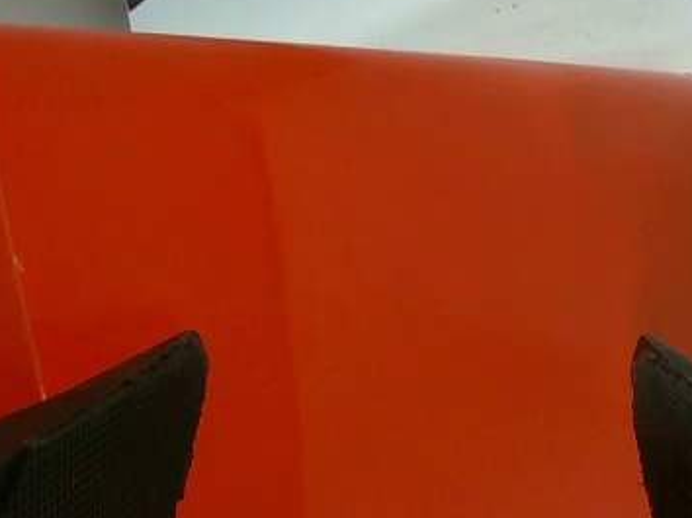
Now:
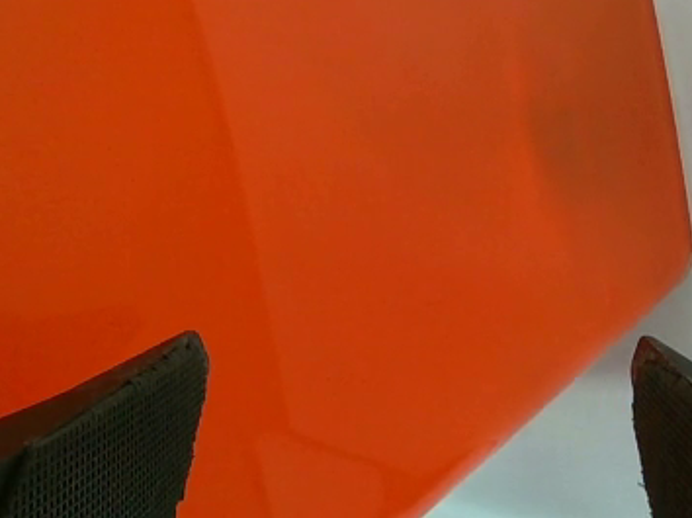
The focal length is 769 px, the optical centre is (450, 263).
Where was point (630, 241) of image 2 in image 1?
out of view
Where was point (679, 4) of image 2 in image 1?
out of view
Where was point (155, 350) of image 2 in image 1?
on the gripper
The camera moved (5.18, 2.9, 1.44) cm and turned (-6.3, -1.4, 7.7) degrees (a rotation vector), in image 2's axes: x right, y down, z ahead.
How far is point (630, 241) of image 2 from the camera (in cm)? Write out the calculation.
Same point in image 1: out of view, so can't triangulate
Depth ≈ 36.0 cm
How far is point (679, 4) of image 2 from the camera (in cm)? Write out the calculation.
Same point in image 1: out of view, so can't triangulate
Depth ≈ 37.3 cm
